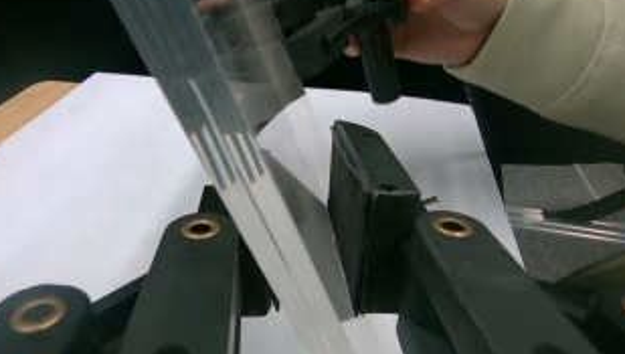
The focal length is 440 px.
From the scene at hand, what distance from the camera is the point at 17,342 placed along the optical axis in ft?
0.165

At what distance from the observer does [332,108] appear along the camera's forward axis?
1.773 feet

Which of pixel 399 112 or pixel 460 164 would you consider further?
pixel 399 112

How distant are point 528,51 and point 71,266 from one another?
362 mm

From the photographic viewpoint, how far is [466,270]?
0.066 metres

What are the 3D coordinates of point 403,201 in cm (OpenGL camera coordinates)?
(1.6, -0.4, -7.9)

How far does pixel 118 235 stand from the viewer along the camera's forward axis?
0.337 metres

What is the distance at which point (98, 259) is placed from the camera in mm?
315

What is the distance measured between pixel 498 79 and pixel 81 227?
0.344 meters

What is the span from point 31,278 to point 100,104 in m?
0.282

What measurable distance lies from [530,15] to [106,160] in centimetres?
38.0

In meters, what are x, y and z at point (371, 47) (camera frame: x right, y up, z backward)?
(0.040, 0.089, -0.307)

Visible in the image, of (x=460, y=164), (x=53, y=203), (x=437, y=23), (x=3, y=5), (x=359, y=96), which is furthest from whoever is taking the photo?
(x=3, y=5)

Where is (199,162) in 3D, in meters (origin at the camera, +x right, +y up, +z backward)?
(-0.113, 0.014, -0.428)

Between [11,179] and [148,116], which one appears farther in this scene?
[148,116]

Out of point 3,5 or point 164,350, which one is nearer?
point 164,350

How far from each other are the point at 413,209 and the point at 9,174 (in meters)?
0.436

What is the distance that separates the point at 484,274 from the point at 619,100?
34.3 cm

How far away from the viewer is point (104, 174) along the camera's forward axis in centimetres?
40.1

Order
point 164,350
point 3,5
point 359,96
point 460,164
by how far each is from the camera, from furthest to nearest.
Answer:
point 3,5 → point 359,96 → point 460,164 → point 164,350

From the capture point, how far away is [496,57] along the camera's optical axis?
0.324 metres

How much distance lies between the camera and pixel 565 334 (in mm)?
54

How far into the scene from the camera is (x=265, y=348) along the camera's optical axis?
266 mm
